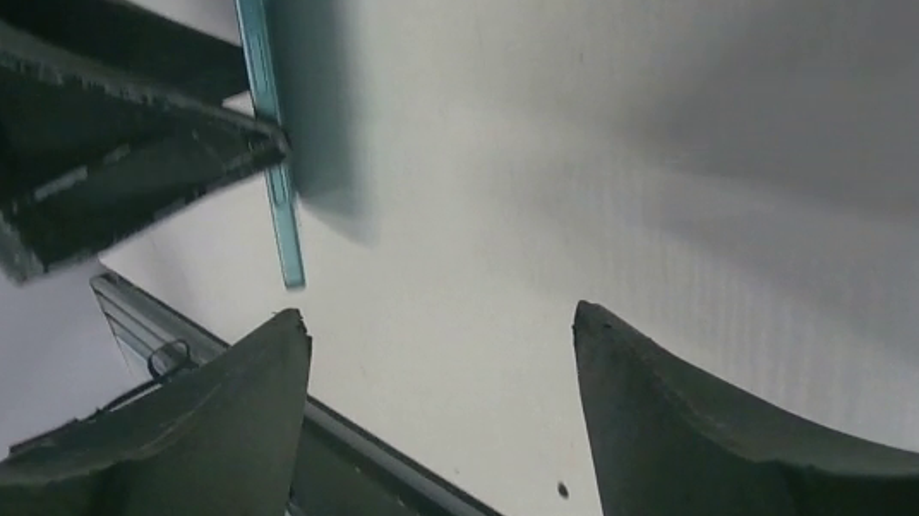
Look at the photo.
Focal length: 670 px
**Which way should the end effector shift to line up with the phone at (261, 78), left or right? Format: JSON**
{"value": "left"}

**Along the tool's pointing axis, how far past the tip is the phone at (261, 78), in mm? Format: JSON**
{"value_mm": 94}

